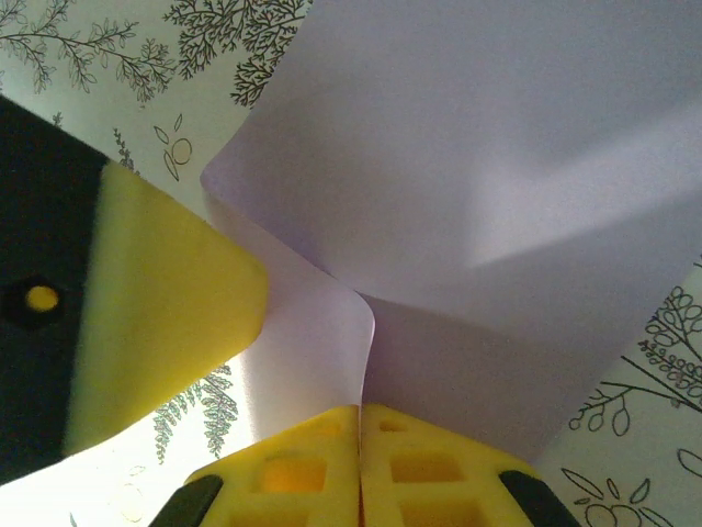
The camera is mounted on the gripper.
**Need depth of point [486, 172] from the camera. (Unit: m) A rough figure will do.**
0.09 metres

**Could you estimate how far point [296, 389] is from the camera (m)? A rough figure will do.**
0.10 metres

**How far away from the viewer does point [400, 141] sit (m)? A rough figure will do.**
0.10 metres

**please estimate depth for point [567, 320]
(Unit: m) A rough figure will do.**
0.08 metres

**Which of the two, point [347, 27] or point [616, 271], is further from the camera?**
Point [347, 27]

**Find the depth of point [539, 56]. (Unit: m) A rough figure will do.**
0.09 metres

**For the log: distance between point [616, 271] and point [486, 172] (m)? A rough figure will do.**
0.03 metres

